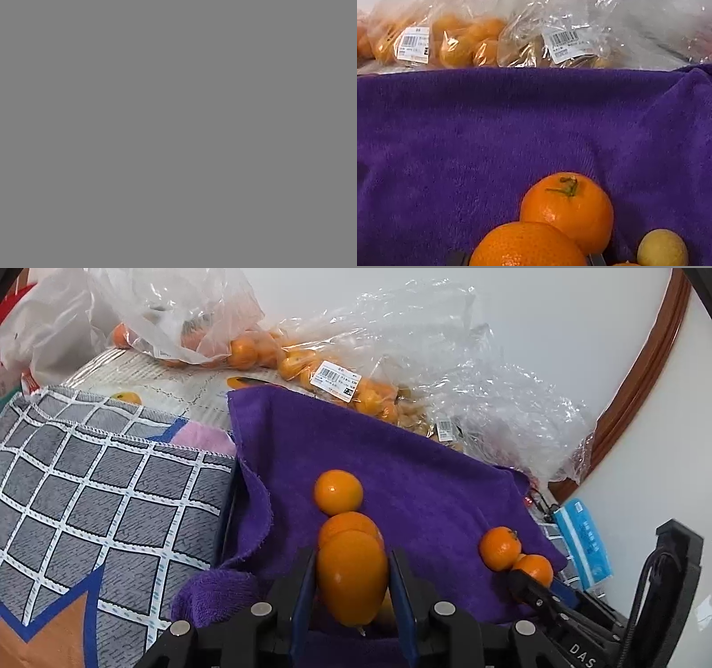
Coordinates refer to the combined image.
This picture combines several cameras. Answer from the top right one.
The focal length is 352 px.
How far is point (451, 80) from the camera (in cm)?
25.2
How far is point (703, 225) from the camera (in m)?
0.16
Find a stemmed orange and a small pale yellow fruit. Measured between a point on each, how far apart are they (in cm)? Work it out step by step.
Stemmed orange: pixel (569, 209), depth ≈ 14.4 cm
Small pale yellow fruit: pixel (663, 255), depth ≈ 13.8 cm
Difference across the image ≈ 4.5 cm
Depth difference = 14.4 - 13.8 = 0.6 cm
Total distance = sqrt(difference across the image^2 + depth difference^2) = sqrt(4.5^2 + 0.6^2) = 4.5 cm
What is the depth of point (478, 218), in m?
0.19
